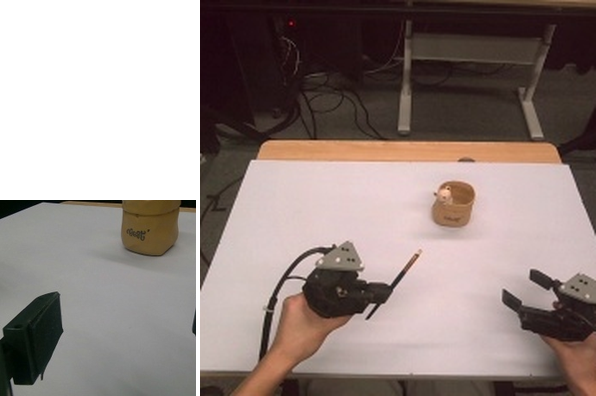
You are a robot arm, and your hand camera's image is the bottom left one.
The z-distance from the camera to point (82, 256) is 31 centimetres.
The straight-line distance between point (149, 379) and the pouch @ (150, 223) is 19 centimetres.
Along the camera's viewing axis, the pouch @ (150, 223) is 24 centimetres out.
The distance between the lens and point (173, 214) is 23 centimetres.
Point (189, 260) lies at roughly 24 centimetres from the camera.
Of the two, point (2, 226) and point (111, 237), the farther is point (2, 226).
Out of point (149, 379) and point (14, 379), the one further from the camera is point (149, 379).
